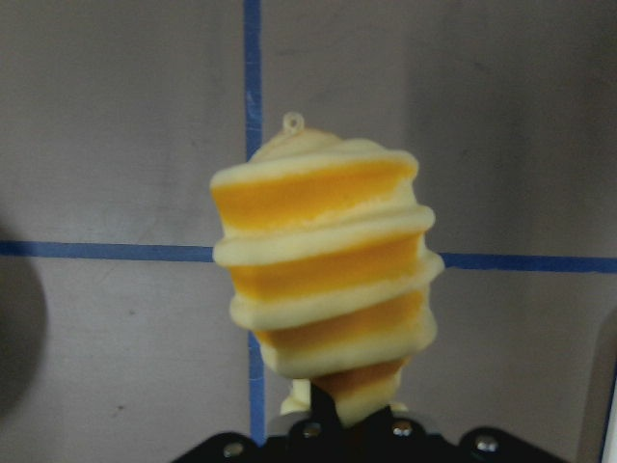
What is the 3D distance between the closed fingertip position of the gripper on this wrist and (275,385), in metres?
0.150

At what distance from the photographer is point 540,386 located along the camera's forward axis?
11.59 inches

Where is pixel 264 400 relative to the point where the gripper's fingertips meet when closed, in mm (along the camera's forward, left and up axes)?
(141, 43, -56)

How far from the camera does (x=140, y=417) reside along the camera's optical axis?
306 millimetres

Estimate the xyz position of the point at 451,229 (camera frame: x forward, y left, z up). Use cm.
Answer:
(27.5, -8.6, 0.2)

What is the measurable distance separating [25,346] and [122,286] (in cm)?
8.2

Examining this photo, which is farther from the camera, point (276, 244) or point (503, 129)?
point (503, 129)

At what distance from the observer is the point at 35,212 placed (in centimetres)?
27.8

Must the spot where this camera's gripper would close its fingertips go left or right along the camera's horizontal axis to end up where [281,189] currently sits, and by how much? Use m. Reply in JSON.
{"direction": "left", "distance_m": 0.019}

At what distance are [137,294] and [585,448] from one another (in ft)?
1.041

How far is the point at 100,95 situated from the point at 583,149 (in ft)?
0.937

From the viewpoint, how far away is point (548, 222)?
27.2 centimetres

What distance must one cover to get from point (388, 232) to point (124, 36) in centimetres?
21.9

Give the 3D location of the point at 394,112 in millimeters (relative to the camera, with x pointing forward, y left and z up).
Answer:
(261, -49, 69)

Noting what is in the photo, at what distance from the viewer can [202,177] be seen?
27.1 centimetres

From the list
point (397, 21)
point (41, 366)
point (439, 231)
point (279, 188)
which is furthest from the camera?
point (41, 366)

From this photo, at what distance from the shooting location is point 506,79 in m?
0.256

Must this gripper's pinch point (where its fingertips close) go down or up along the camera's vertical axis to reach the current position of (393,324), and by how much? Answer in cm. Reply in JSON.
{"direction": "up", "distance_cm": 3.3}

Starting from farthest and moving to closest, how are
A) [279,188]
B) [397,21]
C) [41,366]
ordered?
[41,366] → [397,21] → [279,188]

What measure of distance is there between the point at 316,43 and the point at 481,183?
127 mm

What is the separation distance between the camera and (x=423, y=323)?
0.123 m

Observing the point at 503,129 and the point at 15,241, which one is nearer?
the point at 503,129

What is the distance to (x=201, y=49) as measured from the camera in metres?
0.256

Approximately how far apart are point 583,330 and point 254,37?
0.892 ft

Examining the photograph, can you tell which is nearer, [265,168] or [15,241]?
[265,168]

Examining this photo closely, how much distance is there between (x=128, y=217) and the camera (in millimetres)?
278

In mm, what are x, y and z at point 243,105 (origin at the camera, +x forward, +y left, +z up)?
(262, 39, 74)
